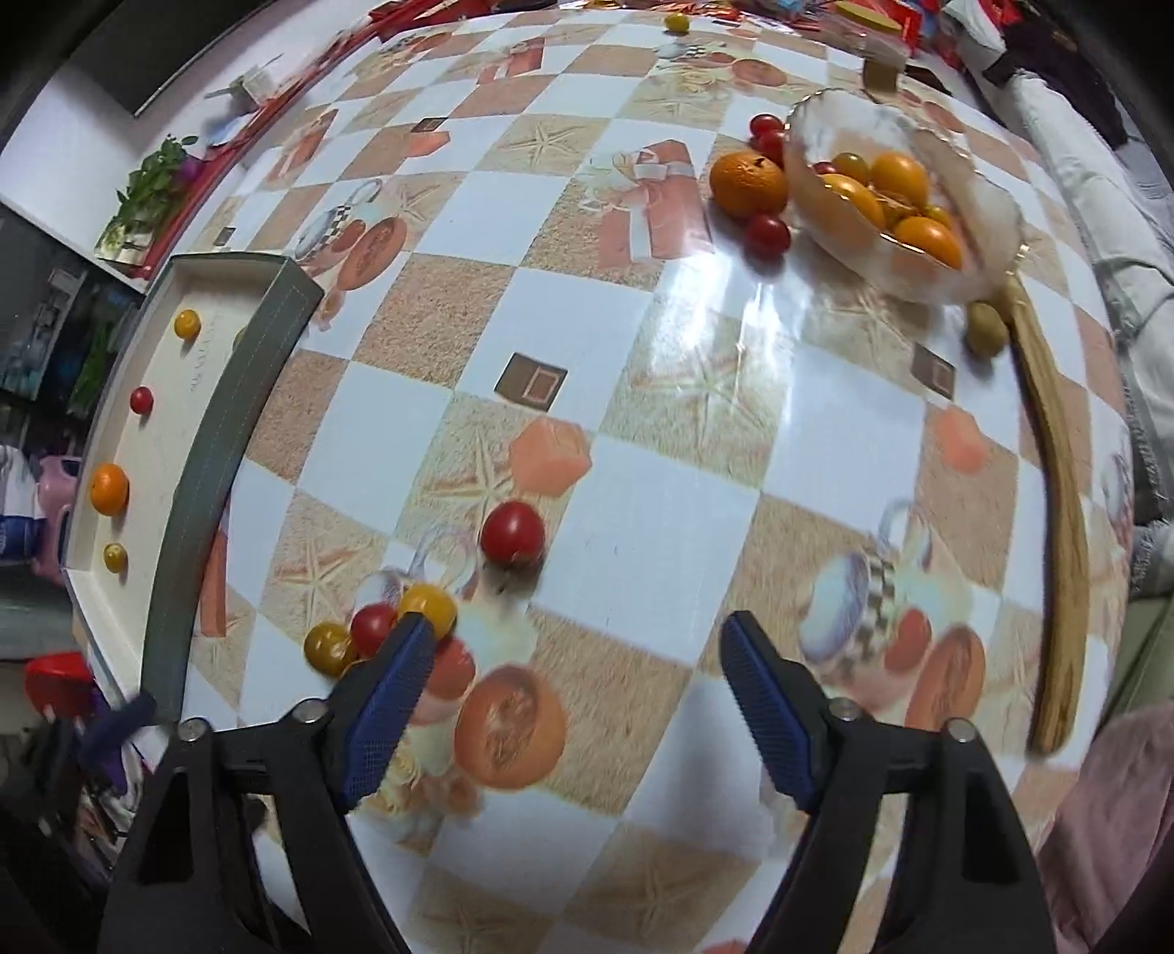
The physical width of the lone red tomato near (512,533) comes out to 0.8 inches.
From the viewpoint of this photo, the lone red tomato near (512,533) is 5.7 inches away.
A string stretched from the lone red tomato near (512,533) to the mandarin near (747,184) would measure 6.8 inches.
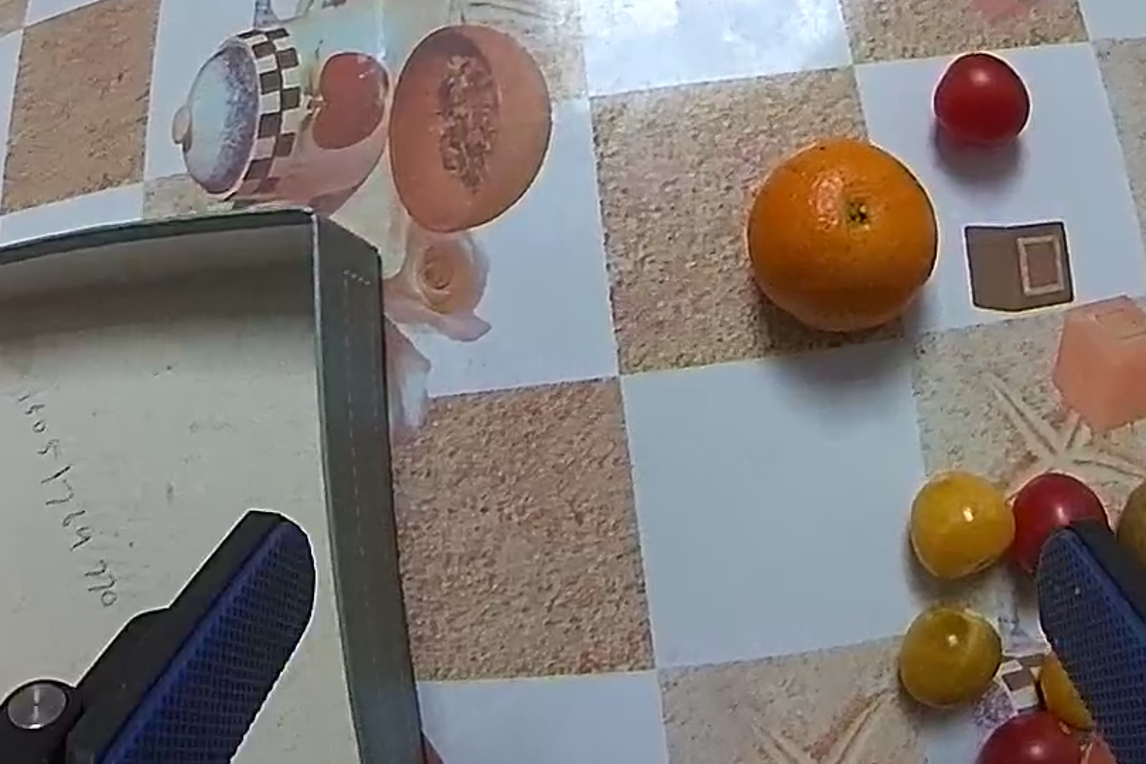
The physical width of the orange near (842,231) comes out to 1.5 inches.
From the viewpoint of this photo, the red tomato near (979,96) is 7.2 inches away.
A string stretched from the red tomato near (979,96) to the orange near (842,231) would measure 2.0 inches.
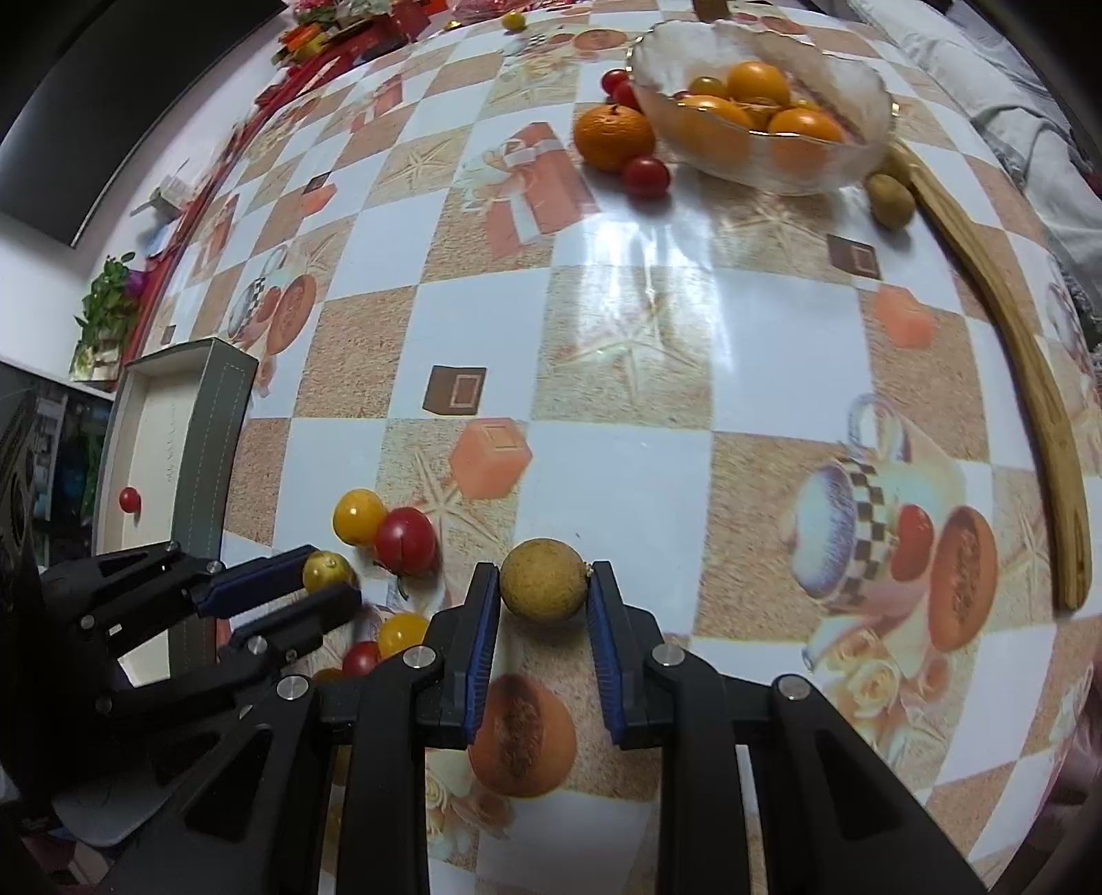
The physical width of the round tan fruit near (543,580) comes out to 0.9 inches.
From the viewpoint of this photo, the round tan fruit near (543,580) is 4.1 inches away.
A string stretched from the mandarin near (614,136) to the round tan fruit near (543,580) would measure 6.9 inches.
